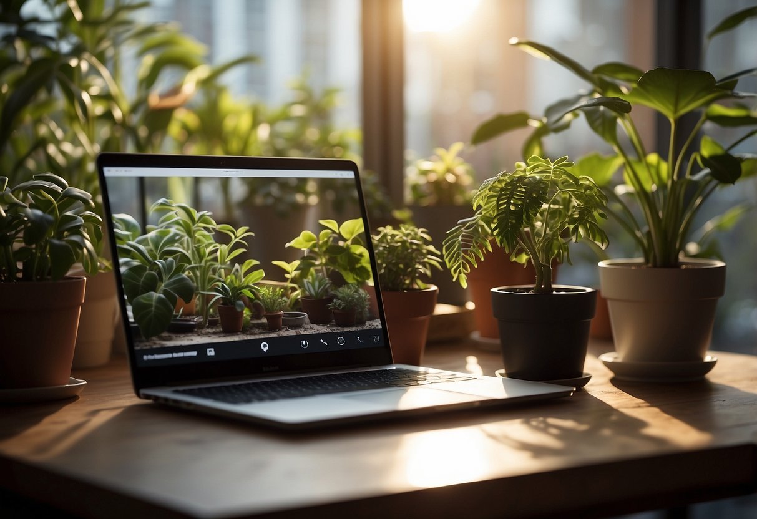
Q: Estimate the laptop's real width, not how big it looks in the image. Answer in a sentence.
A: The laptop is approximately 0.29 meters in width.
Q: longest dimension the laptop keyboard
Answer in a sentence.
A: The actual length of the laptop keyboard is close to 0.29 meters.
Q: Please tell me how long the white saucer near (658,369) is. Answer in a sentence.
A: Judging from the image, the white saucer near (658,369) is about 0.11 meters long.
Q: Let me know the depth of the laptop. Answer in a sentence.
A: From the viewpoint of this photo, the laptop is 1.25 meters away.
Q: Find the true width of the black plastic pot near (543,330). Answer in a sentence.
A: In reality, the black plastic pot near (543,330) is 0.10 meters wide.
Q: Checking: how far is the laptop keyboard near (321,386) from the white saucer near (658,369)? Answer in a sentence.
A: Measured in 3D, the distance from the laptop keyboard near (321,386) to the white saucer near (658,369) is 0.38 meters.
